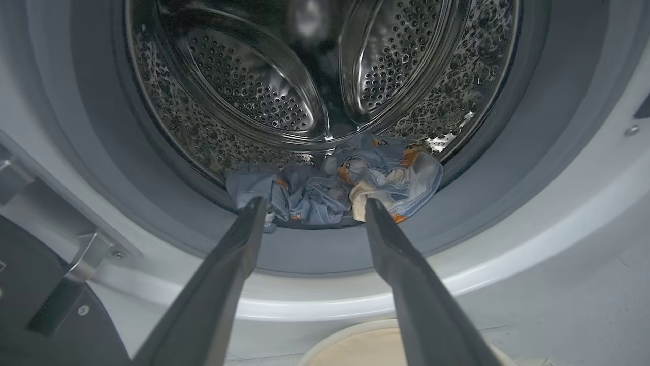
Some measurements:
**Question:** Checking: how far is the spot at pixel [48, 256] from my camera right now (meters)? Round it.
**Answer:** Approx. 0.16 m

**Question:** Checking: how far is the spot at pixel [162, 254] from my camera right now (meters)? Round it.
**Answer:** Approx. 0.22 m

**Question:** Checking: how far is the spot at pixel [139, 156] from my camera right now (meters)? Round it.
**Answer:** Approx. 0.17 m

**Question:** Checking: how far is the spot at pixel [336, 336] from my camera right now (meters)? Round it.
**Answer:** Approx. 0.33 m

**Question:** Checking: how far is the spot at pixel [176, 274] from my camera right now (meters)? Round it.
**Answer:** Approx. 0.25 m

